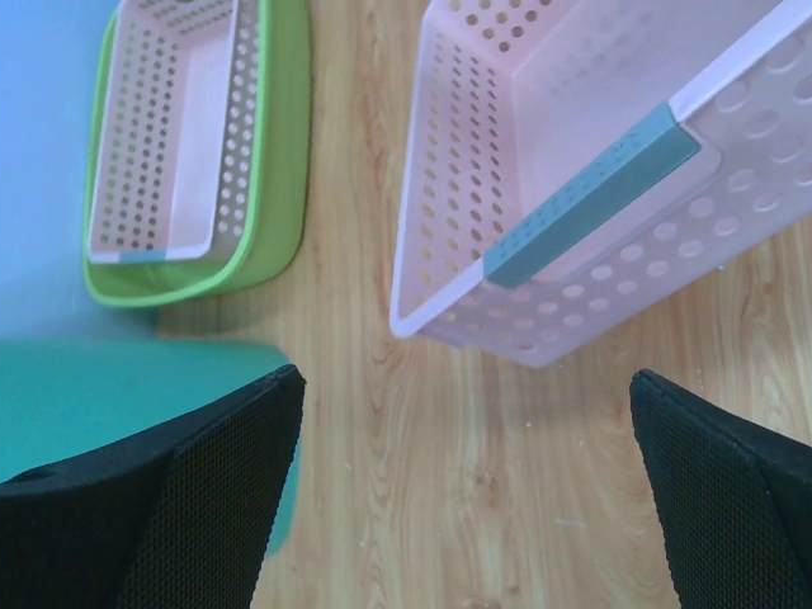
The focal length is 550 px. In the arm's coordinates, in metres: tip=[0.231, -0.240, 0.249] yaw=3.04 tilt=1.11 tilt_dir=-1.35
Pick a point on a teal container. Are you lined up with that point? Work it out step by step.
Teal container: pixel (29, 402)
Where the gripper would land, going straight down: (667, 389)
Offset right in the image: about -0.329 m
Offset up in the image: about -0.018 m
Image right, in the arm's axes = (cos(yaw), sin(yaw)) = (cos(3.04), sin(3.04)) = (-0.995, 0.101)
Image up, in the arm's axes = (-sin(yaw), cos(yaw)) = (-0.101, -0.995)
Move = offset right * image right + offset up * image up = -0.329 * (-0.995, 0.101) + (-0.018) * (-0.101, -0.995) = (0.329, -0.015) m
New position = tip + move = (0.231, -0.240) + (0.329, -0.015) = (0.560, -0.255) m
Length of the move = sqrt(0.329^2 + (-0.015)^2) = 0.329 m
Lined up (within 0.02 m)? 0.329 >= 0.02, so no
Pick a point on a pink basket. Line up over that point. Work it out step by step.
Pink basket: pixel (638, 130)
Where the gripper would land, going straight down: (667, 389)
Offset right in the image: about 0.043 m (measured parallel to the ground, though from here the point appears left of the landing spot)
Offset up in the image: about 0.069 m
Image right, in the arm's axes = (cos(yaw), sin(yaw)) = (cos(3.04), sin(3.04)) = (-0.995, 0.101)
Image up, in the arm's axes = (-sin(yaw), cos(yaw)) = (-0.101, -0.995)
Move = offset right * image right + offset up * image up = 0.043 * (-0.995, 0.101) + 0.069 * (-0.101, -0.995) = (-0.050, -0.064) m
New position = tip + move = (0.231, -0.240) + (-0.050, -0.064) = (0.181, -0.304) m
Length of the move = sqrt((-0.050)^2 + (-0.064)^2) = 0.081 m
Already lined up (within 0.02 m)? 0.081 >= 0.02, so no
